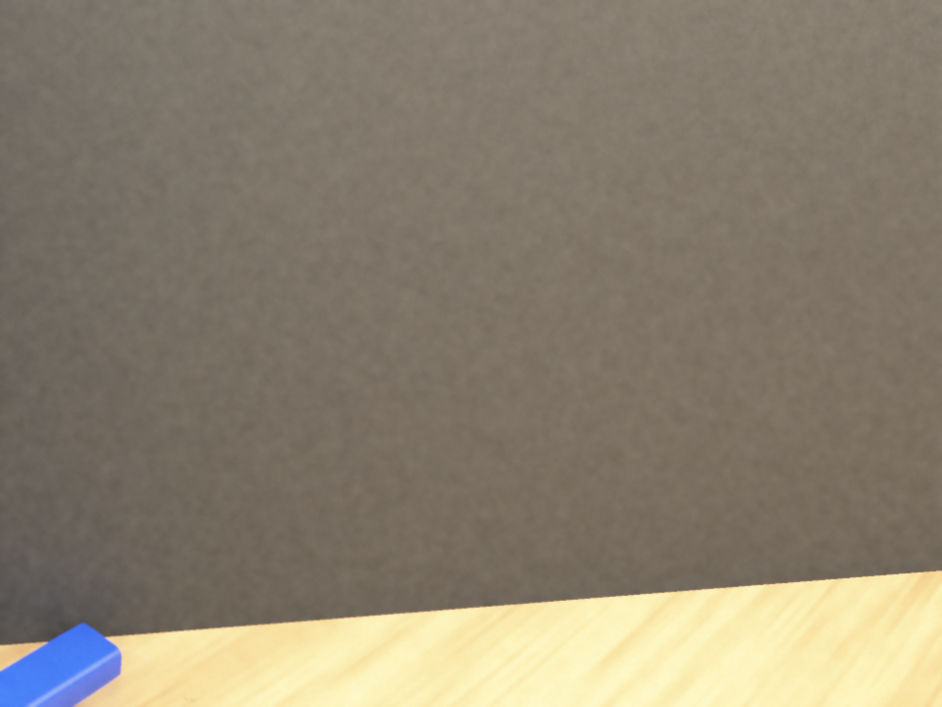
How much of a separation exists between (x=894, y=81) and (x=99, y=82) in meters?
0.164

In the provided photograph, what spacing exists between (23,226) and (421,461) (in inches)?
3.93

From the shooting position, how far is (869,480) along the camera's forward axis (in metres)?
0.323

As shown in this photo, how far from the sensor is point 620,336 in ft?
0.890

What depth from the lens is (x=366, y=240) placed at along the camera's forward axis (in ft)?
0.784

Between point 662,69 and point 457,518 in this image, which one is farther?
point 457,518

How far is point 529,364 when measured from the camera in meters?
0.267

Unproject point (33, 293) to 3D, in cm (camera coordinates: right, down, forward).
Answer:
(-8.0, -1.1, 22.3)

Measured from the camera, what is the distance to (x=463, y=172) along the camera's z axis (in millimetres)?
238

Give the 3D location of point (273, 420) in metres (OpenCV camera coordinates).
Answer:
(-0.041, 0.014, 0.253)

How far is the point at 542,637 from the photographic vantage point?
29.4 cm

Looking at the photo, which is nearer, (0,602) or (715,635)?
(0,602)

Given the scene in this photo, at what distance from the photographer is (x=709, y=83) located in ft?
0.807

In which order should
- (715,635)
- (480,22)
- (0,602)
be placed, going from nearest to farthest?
1. (480,22)
2. (0,602)
3. (715,635)

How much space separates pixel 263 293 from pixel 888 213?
144 millimetres

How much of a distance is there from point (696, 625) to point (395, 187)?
0.145 meters

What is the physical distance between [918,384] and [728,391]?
0.057 metres

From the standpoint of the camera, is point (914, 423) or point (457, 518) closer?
point (457, 518)

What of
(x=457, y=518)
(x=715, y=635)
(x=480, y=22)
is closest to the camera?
(x=480, y=22)

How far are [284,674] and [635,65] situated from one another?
0.150 metres

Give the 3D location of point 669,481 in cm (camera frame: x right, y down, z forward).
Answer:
(4.9, 3.2, 29.9)

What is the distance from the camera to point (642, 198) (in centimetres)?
25.5

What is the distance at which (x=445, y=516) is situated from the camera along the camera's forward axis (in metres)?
0.282
